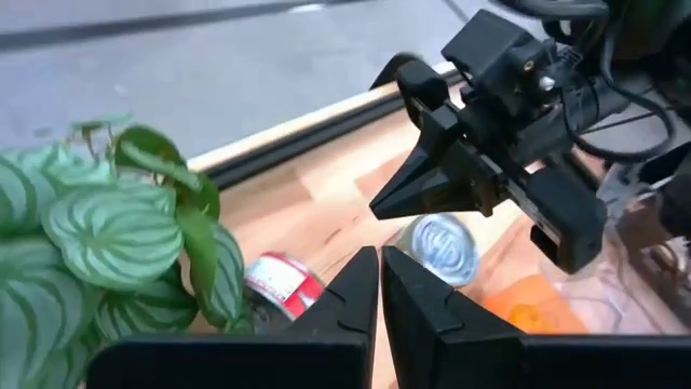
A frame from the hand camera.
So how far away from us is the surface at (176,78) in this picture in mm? 1366 mm
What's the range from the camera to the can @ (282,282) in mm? 215 mm
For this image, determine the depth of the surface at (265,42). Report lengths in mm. 1663 mm
